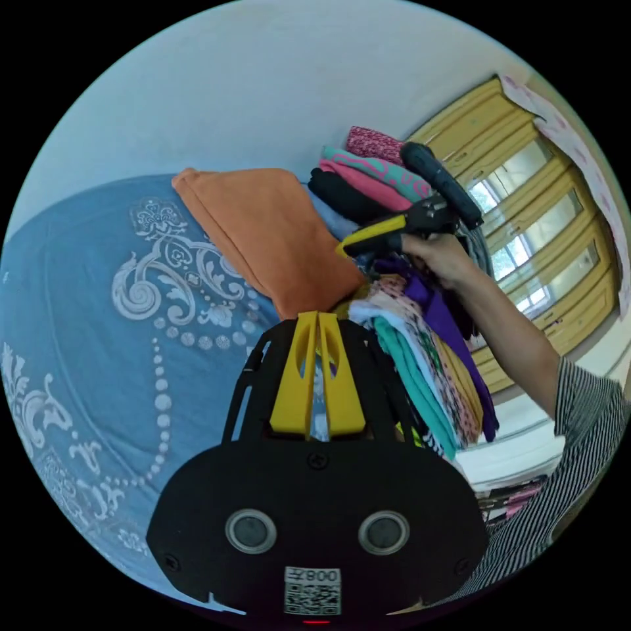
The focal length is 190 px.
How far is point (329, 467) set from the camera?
0.148 feet

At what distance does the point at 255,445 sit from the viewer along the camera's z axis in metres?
0.050

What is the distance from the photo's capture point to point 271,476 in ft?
0.139

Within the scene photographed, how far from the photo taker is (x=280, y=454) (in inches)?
1.90

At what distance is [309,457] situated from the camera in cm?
4.8
